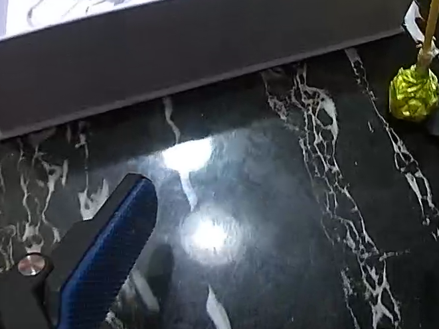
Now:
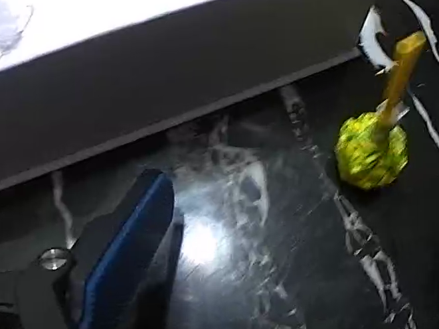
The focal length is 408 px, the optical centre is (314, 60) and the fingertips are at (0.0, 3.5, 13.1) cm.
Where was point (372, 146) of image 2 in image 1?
[413, 81]
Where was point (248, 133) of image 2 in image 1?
[322, 78]
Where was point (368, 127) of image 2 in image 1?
[410, 70]
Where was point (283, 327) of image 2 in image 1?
[347, 220]
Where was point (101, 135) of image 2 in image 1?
[204, 71]
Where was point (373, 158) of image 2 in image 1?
[413, 89]
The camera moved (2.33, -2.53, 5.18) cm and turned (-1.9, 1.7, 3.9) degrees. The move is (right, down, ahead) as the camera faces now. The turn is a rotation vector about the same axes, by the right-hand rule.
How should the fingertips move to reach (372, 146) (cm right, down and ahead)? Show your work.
Same point in image 1: (413, 81)
Lens distortion: small
Without the rotation = (413, 81) rotated by (1.9, -1.7, -3.9) degrees = (401, 61)
Disparity in y = 61 - 146 = -85 px
Pixels from centre = 61 - 60 = 1 px
Depth = (focal length × move down - pixels from centre × move ahead) / disparity = (408 × (-2.53) - 1 × 5.18) / (-85) = (-1032.24 - 5.18) / (-85) = -1037.42 / (-85) = 12.2 cm
Right of the camera = (x - centre x) × depth / focal length = (372 - 314) × 12.2 / 408 = 1.7 cm
Down from the camera = (y - centre y) × depth / focal length = (146 - 60) × 12.2 / 408 = 2.6 cm
From the fingertips = (right, down, depth) - fingertips = (1.7, 2.6, 12.2) - (0.0, 3.5, 13.1) = (1.7, -0.9, -0.9) cm
Would the fingertips close on that exact spot? maybe
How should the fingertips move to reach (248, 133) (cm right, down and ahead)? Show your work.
Same point in image 1: (322, 78)
Lens distortion: small
Without the rotation = (322, 78) rotated by (1.9, -1.7, -3.9) degrees = (311, 64)
Disparity in y = 64 - 133 = -69 px
Pixels from centre = 64 - 60 = 4 px
Depth = (focal length × move down - pixels from centre × move ahead) / disparity = (408 × (-2.53) - 4 × 5.18) / (-69) = (-1032.24 - 20.72) / (-69) = -1052.96 / (-69) = 15.3 cm
Right of the camera = (x - centre x) × depth / focal length = (248 - 314) × 15.3 / 408 = -2.5 cm
Down from the camera = (y - centre y) × depth / focal length = (133 - 60) × 15.3 / 408 = 2.7 cm
From the fingertips = (right, down, depth) - fingertips = (-2.5, 2.7, 15.3) - (0.0, 3.5, 13.1) = (-2.5, -0.8, 2.2) cm
Would the fingertips close on that exact spot? no
